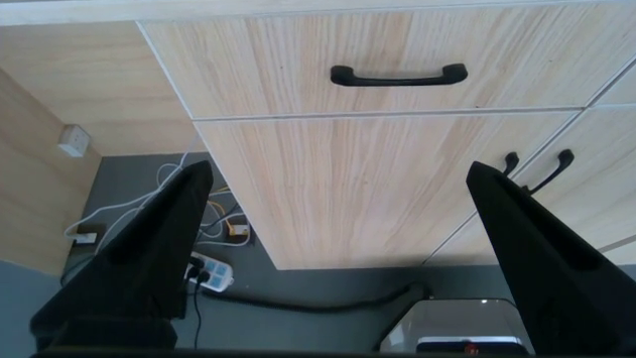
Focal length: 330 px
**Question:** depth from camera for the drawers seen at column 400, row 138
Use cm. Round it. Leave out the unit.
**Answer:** 42

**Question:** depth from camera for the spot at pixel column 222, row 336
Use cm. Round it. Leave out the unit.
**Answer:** 93

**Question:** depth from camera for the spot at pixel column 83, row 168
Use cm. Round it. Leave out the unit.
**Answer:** 110

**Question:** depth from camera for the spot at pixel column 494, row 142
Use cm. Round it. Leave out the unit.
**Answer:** 43

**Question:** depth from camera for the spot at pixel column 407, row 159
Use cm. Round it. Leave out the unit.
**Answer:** 46

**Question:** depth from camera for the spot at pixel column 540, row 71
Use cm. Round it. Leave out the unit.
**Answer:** 33

